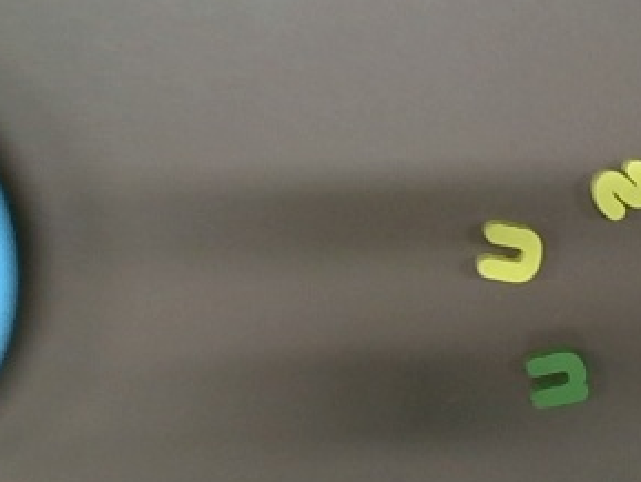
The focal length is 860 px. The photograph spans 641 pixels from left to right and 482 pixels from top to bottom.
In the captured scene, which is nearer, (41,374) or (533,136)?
(533,136)

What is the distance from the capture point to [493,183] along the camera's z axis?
0.343m

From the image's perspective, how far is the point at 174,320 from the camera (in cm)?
36.0

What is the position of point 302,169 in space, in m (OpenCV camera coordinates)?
(-0.007, -0.029, 0.344)

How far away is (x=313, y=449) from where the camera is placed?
0.372 m

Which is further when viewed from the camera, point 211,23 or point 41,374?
point 41,374

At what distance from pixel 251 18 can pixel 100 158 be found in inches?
3.21

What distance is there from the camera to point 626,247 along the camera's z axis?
0.347 m

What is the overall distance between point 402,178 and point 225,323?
0.094 meters

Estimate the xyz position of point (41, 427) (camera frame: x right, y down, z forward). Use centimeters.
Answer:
(-11.7, 7.8, 37.3)

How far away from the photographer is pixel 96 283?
358 millimetres

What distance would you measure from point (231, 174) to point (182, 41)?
5.5cm

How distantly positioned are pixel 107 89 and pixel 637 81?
209 millimetres

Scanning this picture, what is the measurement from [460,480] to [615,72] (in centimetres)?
18.4

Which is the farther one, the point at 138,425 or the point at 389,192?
the point at 138,425

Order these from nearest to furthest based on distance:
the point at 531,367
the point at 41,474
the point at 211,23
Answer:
the point at 211,23, the point at 531,367, the point at 41,474

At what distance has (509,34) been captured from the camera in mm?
328

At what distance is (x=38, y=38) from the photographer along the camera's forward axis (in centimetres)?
33.5

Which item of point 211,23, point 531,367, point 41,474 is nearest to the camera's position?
point 211,23

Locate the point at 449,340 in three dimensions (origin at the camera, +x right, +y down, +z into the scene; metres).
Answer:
(0.054, 0.041, 0.359)

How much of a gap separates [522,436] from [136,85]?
0.216 m

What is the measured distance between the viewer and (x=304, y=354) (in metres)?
0.362

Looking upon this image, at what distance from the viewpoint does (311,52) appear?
0.333 metres
